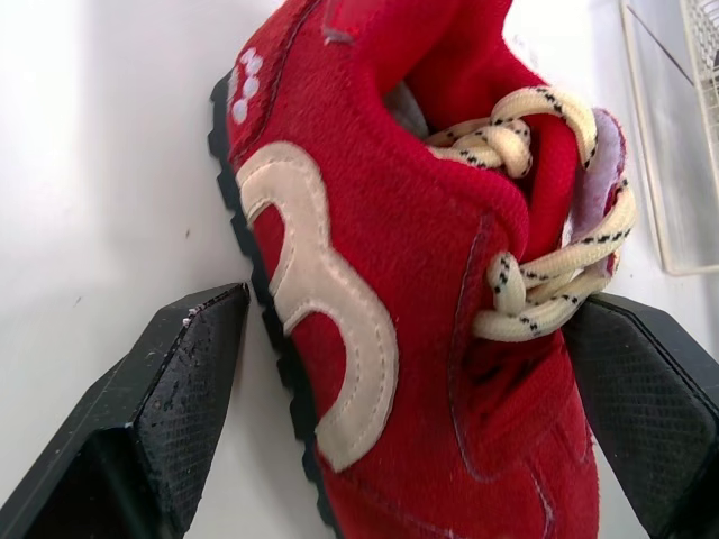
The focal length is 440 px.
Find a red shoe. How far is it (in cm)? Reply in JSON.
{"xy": [385, 244], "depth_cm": 7.7}
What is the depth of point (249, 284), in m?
0.107
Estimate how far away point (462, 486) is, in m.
0.084
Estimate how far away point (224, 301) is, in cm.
8.9
